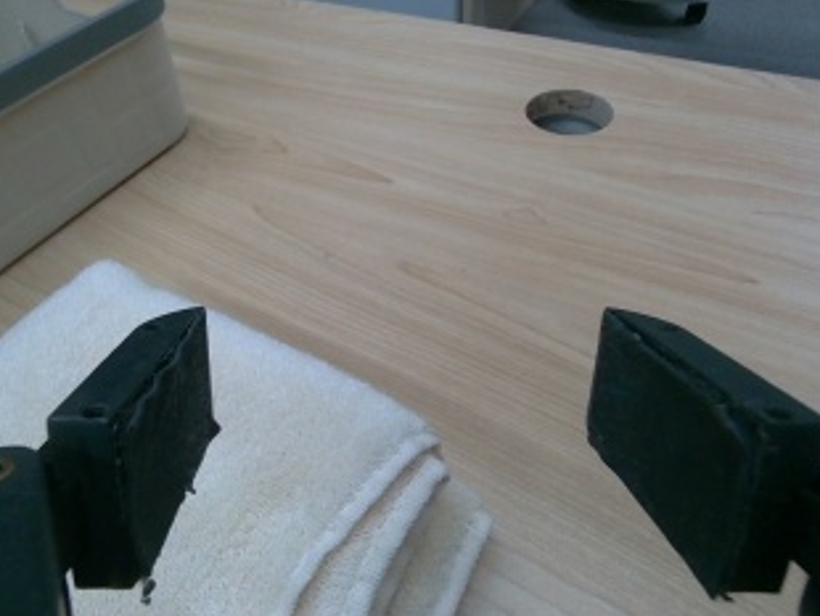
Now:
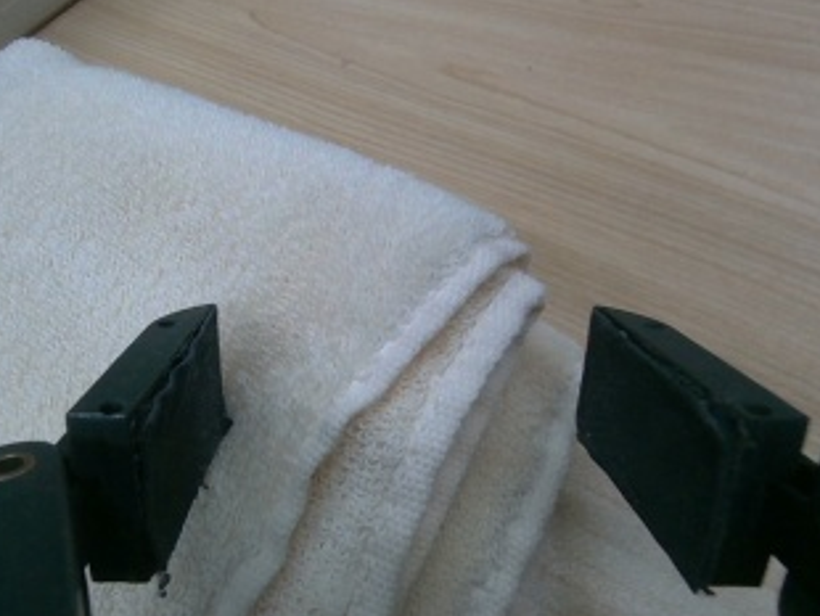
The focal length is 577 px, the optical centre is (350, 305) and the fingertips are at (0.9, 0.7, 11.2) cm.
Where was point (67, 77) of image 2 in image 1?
[137, 301]
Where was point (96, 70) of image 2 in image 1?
[157, 294]
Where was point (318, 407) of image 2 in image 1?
[304, 547]
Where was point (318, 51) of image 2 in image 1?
[307, 244]
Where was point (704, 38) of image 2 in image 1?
[589, 252]
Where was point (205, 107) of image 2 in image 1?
[233, 327]
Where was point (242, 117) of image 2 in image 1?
[258, 336]
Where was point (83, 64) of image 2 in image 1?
[148, 288]
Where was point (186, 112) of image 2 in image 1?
[221, 332]
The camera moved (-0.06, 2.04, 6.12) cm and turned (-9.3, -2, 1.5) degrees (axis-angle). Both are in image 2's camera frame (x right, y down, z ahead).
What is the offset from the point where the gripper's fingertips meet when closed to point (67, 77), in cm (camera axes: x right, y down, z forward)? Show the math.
In image 1: (137, 301)
Lens distortion: small
With the camera's turn undone = (137, 301) rotated by (9.3, 2, -1.5) degrees = (156, 212)
Parallax in y = 212 − 77 = 135 px
Pixels from centre = 212 − 305 = -93 px
Depth = (focal length × move down − pixels from centre × move ahead) / parallax = (577 × 2.04 − (-93) × 6.12) / 135 = (1177.08 − (-569.16)) / 135 = 1746.24 / 135 = 12.9 cm
Right of the camera = (x − centre x) × depth / focal length = (67 − 350) × 12.9 / 577 = -6.3 cm
Down from the camera = (y − centre y) × depth / focal length = (77 − 305) × 12.9 / 577 = -5.1 cm
From the fingertips = (right, down, depth) − fingertips = (-6.3, -5.1, 12.9) − (0.9, 0.7, 11.2) = (-7.2, -5.8, 1.7) cm
Between the fingers? no
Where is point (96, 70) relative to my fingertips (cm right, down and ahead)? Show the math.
In image 1: (157, 294)
Lens distortion: small
With the camera's turn undone = (157, 294) rotated by (9.3, 2, -1.5) degrees = (175, 205)
Parallax in y = 205 − 70 = 135 px
Pixels from centre = 205 − 305 = -100 px
Depth = (focal length × move down − pixels from centre × move ahead) / parallax = (577 × 2.04 − (-100) × 6.12) / 135 = (1177.08 − (-612)) / 135 = 1789.08 / 135 = 13.3 cm
Right of the camera = (x − centre x) × depth / focal length = (96 − 350) × 13.3 / 577 = -5.9 cm
Down from the camera = (y − centre y) × depth / focal length = (70 − 305) × 13.3 / 577 = -5.4 cm
From the fingertips = (right, down, depth) − fingertips = (-5.9, -5.4, 13.3) − (0.9, 0.7, 11.2) = (-6.8, -6.1, 2.1) cm
Between the fingers? no
